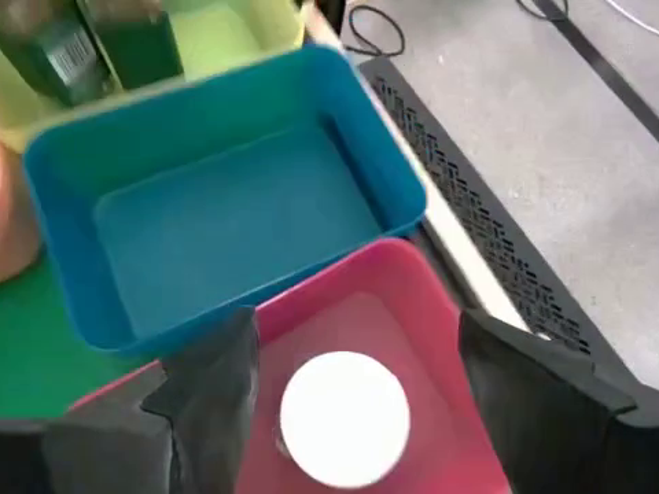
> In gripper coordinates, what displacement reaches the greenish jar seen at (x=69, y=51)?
16.5 centimetres to the left, 7.6 centimetres up, 19.4 centimetres forward.
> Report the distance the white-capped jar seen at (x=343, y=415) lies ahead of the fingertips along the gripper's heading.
Approx. 3.5 centimetres.
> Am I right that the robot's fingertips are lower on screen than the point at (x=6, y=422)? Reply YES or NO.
NO.
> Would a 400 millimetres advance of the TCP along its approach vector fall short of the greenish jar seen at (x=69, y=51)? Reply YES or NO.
NO.
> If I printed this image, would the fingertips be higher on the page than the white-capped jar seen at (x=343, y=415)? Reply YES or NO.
YES.
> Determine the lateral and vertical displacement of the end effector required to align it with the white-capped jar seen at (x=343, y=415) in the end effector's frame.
0.3 centimetres to the left, 5.9 centimetres down.
